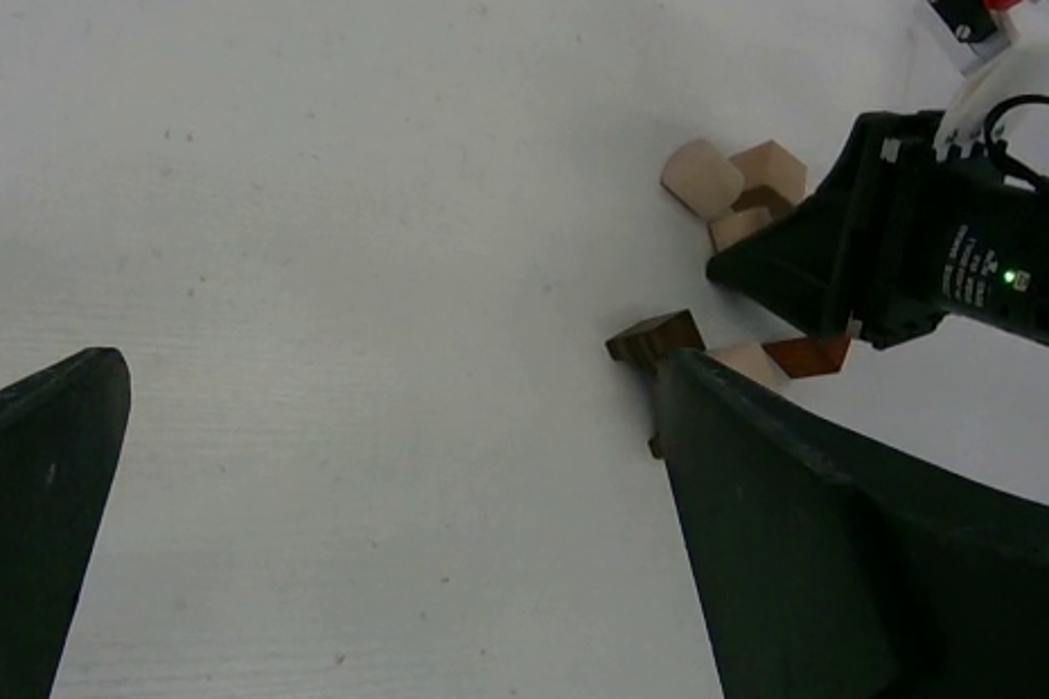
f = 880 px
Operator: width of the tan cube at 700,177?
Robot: ~4 centimetres.
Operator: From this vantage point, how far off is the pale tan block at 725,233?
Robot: ~45 centimetres.
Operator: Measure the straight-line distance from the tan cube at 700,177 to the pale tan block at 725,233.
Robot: ~4 centimetres.
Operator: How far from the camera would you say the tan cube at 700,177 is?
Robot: ~44 centimetres.
